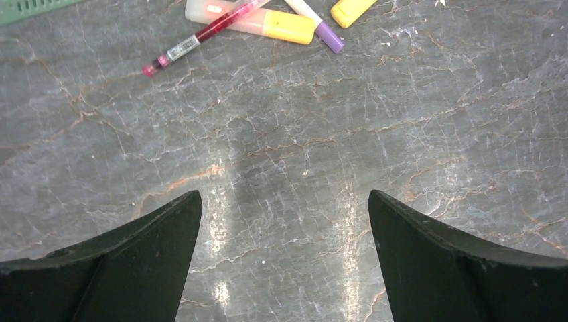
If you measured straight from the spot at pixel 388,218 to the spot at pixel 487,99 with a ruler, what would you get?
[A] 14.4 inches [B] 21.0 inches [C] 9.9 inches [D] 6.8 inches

C

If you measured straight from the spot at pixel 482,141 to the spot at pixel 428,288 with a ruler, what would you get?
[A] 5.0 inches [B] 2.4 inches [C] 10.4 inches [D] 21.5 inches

C

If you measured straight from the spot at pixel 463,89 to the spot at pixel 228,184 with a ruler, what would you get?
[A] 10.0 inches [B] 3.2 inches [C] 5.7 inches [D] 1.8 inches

A

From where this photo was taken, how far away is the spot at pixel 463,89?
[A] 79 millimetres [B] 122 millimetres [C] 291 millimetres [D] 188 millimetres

C

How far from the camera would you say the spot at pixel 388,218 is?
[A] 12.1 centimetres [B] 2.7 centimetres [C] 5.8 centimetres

A

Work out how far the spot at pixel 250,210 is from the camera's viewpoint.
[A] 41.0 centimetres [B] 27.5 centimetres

B

